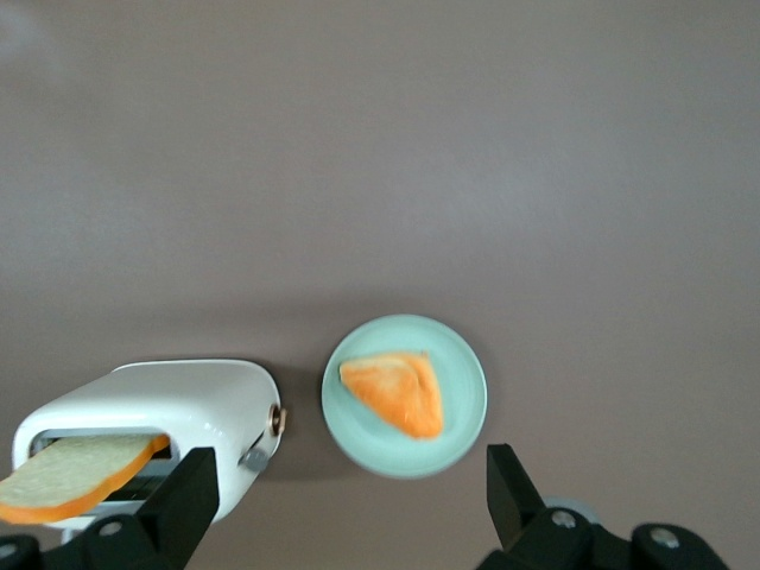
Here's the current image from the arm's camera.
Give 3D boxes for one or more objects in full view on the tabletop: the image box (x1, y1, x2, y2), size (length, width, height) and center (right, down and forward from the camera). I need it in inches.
light green plate: [322, 315, 487, 479]; [7.8, 7.7, 0.8]; [1.2, 5.4, 22.3] in

